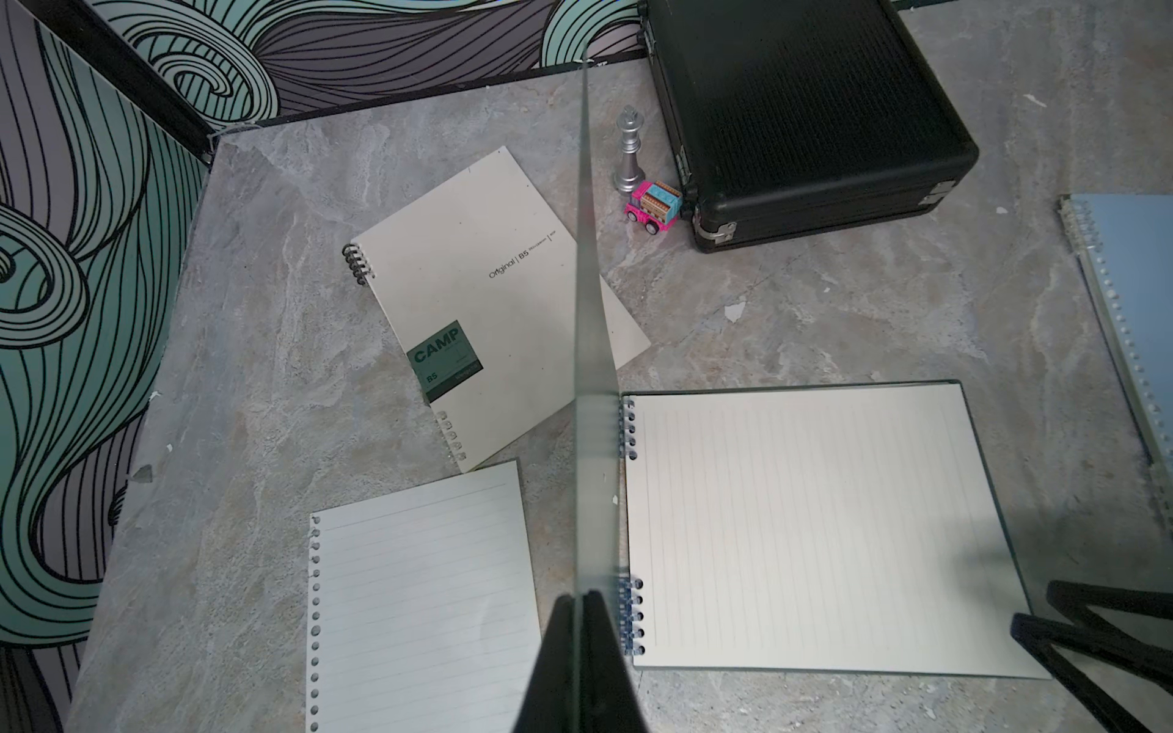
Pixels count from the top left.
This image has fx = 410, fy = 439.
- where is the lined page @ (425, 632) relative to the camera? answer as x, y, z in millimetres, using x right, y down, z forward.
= -113, 178, 302
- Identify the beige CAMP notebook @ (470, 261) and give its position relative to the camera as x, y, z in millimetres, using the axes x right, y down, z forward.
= -105, -103, 399
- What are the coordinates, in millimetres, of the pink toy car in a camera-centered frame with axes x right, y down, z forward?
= 67, -139, 365
